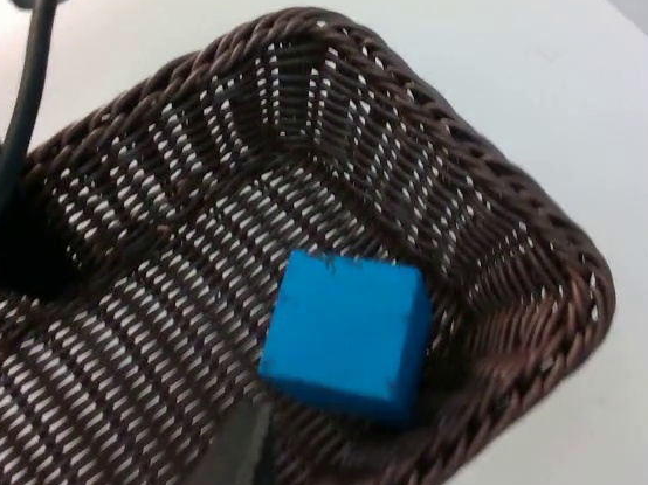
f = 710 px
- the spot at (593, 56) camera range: 59 centimeters
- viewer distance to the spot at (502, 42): 59 centimeters
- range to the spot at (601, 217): 52 centimeters
